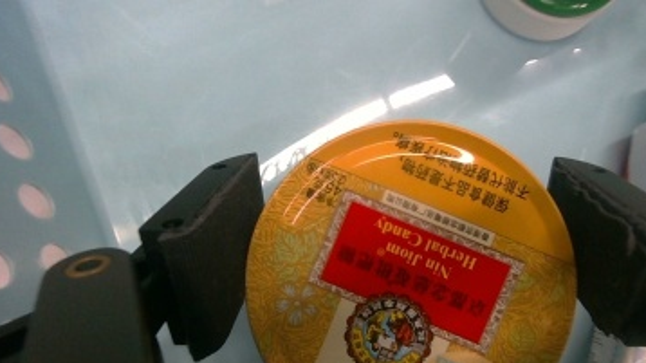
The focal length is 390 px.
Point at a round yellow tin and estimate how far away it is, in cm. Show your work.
Location: (412, 275)
Opposite edges: (248, 276), (574, 276)
Span in the image = 574 - 248 = 326 px
True span ≈ 6.2 cm
Distance = focal length * true span / span in the image = 390 * 6.2 / 326 = 7.4 cm
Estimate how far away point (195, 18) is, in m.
0.12
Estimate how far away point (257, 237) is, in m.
0.08
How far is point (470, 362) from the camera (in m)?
0.07
